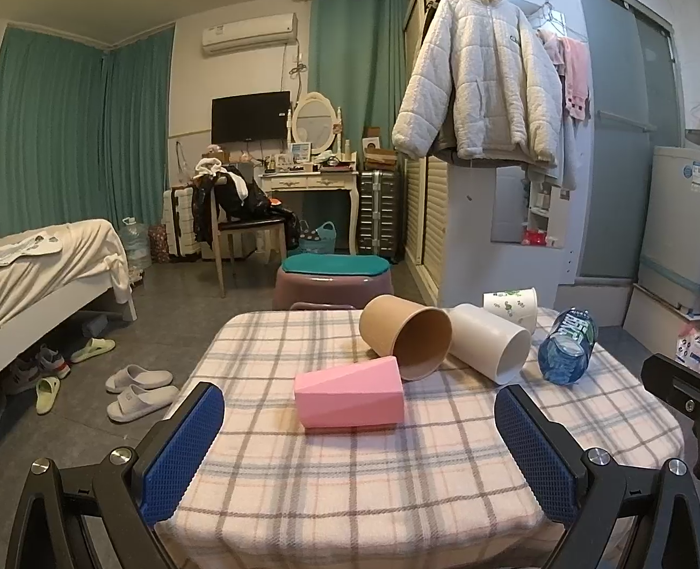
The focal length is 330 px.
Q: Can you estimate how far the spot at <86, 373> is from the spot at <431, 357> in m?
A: 1.484
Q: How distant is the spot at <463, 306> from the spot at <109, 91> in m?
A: 4.100
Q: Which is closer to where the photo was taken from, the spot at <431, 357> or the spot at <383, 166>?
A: spot at <431, 357>
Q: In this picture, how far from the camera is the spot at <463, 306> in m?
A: 0.401
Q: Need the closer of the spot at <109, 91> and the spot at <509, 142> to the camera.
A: spot at <509, 142>
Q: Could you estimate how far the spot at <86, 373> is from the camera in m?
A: 1.083
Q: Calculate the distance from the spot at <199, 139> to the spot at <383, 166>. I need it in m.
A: 1.757
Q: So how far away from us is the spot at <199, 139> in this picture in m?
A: 2.655
